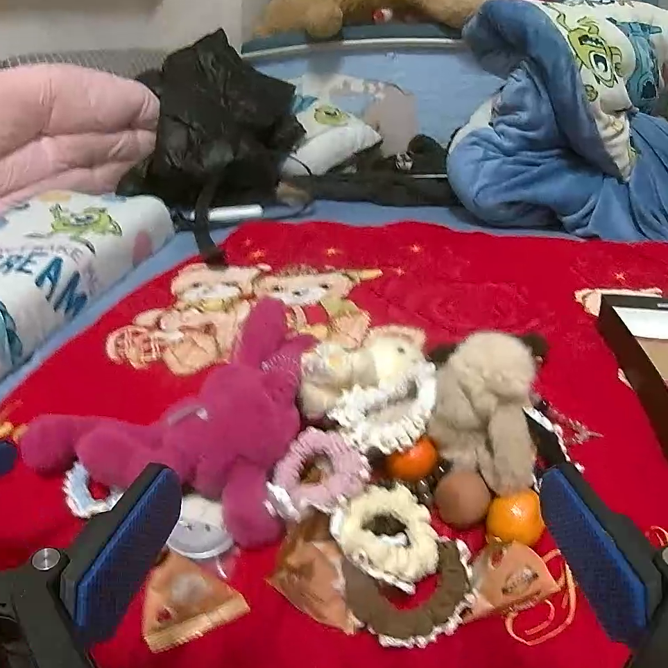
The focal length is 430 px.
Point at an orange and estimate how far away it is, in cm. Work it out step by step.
Position in the image: (413, 464)
Endpoints: (390, 475), (436, 450)
Span in pixels = √((436 - 390)² + (475 - 450)²) = 52 px
Real span ≈ 3.3 cm
Depth = focal length × real span / span in pixels = 430 × 3.3 / 52 = 27.3 cm
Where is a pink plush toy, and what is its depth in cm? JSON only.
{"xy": [220, 439], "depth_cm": 23.7}
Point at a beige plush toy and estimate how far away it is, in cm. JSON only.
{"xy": [313, 7], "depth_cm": 103.4}
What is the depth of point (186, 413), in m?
0.246
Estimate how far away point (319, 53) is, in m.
1.173
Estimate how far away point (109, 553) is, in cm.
6.9
